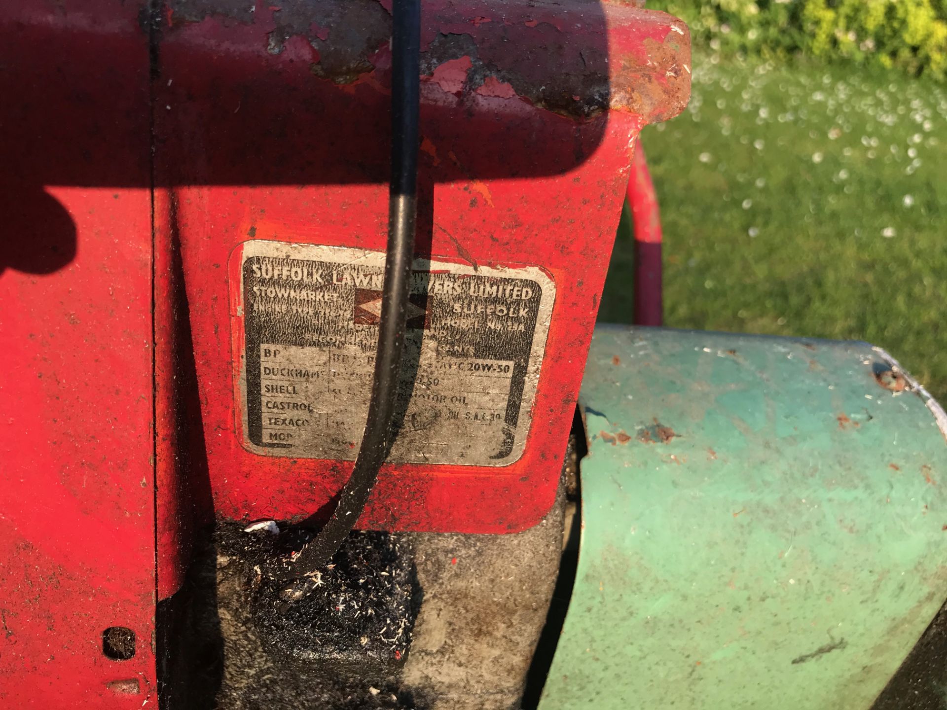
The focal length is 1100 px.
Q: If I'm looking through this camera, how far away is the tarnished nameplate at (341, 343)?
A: 0.266 metres
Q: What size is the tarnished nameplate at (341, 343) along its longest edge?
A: 0.074 metres
